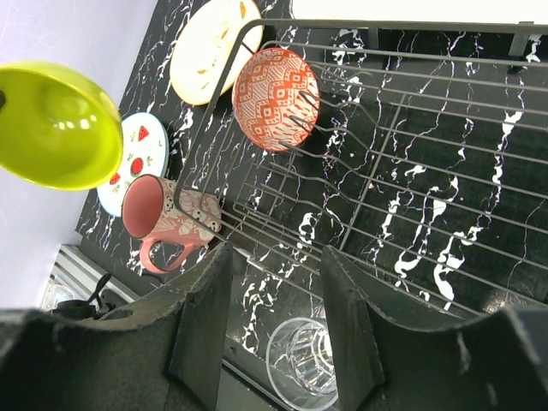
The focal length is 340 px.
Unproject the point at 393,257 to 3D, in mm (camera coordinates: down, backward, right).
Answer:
(54, -375, 130)

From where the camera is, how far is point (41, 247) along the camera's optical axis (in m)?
0.715

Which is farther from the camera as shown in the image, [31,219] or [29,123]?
[31,219]

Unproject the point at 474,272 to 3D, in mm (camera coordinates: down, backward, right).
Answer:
(63, -332, 197)

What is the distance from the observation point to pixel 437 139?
1.215ft

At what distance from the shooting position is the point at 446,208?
0.356m

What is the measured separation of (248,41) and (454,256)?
438mm

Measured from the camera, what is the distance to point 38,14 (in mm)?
598

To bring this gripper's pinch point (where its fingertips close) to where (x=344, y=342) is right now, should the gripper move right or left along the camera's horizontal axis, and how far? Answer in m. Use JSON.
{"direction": "right", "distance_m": 0.021}

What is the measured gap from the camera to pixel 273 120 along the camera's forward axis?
17.62 inches

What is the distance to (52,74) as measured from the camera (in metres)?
0.233

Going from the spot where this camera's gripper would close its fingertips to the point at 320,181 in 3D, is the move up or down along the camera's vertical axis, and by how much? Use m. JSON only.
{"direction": "up", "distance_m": 0.055}

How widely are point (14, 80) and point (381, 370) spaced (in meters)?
0.319

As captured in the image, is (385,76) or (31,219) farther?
(31,219)

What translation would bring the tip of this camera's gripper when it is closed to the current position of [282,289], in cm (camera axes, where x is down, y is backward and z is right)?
(8.6, -29.1, 0.8)

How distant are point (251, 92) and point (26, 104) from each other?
0.782 feet

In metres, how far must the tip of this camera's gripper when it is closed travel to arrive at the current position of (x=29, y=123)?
0.268

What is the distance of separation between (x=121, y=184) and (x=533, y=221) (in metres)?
0.650

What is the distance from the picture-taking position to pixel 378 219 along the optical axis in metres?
0.392

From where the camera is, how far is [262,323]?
44.5 cm

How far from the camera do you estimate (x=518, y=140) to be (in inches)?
13.12

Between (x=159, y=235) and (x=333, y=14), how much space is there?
0.358 metres

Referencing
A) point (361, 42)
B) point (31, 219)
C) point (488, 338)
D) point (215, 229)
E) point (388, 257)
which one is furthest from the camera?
point (31, 219)

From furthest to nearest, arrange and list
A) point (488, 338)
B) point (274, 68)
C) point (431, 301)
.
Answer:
1. point (274, 68)
2. point (431, 301)
3. point (488, 338)

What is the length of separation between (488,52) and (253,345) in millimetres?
449

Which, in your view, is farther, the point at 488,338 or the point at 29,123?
the point at 29,123

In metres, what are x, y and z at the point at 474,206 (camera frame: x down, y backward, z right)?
(-0.002, -0.343, 0.203)
